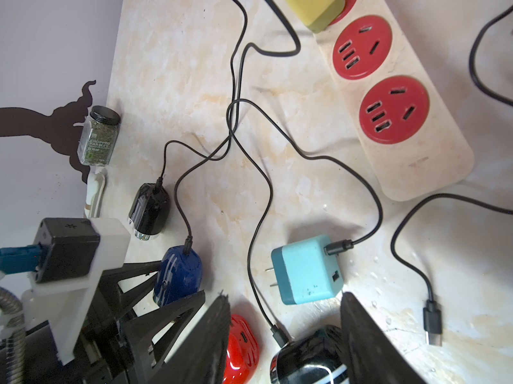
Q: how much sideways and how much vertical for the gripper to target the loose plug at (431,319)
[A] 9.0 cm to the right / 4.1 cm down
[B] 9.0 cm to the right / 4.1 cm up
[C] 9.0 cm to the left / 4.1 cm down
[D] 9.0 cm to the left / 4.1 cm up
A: A
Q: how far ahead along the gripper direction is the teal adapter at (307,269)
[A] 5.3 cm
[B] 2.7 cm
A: A
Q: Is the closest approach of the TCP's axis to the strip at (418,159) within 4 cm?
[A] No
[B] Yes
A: A
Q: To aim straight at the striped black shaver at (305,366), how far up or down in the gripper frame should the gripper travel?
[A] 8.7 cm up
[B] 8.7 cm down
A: B
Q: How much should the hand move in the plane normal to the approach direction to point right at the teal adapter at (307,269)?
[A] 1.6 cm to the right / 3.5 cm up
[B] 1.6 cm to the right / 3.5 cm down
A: B
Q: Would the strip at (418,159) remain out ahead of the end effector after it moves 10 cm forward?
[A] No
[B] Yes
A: A
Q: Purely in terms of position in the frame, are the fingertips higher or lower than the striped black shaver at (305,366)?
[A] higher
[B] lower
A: A
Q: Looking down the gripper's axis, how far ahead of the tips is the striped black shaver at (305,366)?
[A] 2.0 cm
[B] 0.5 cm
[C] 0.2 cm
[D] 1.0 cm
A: A
